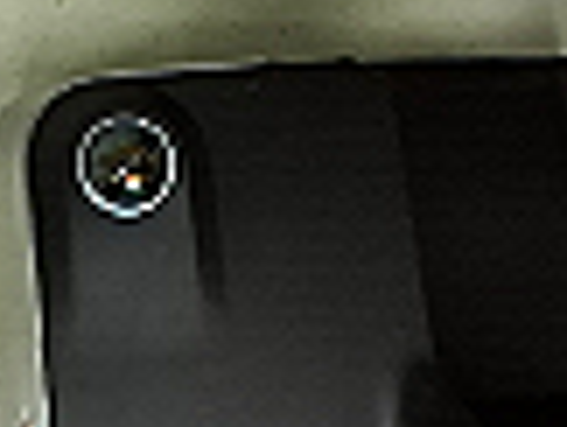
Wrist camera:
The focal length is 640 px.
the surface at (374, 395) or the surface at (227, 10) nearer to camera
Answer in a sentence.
For the surface at (374, 395) versus the surface at (227, 10), closer to the camera is the surface at (374, 395).
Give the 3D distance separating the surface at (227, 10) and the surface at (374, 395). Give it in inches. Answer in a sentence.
The real-world distance between the surface at (227, 10) and the surface at (374, 395) is approximately 18.0 inches.
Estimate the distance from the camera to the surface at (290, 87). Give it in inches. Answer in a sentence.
In this image, the depth of the surface at (290, 87) is roughly 15.2 inches.
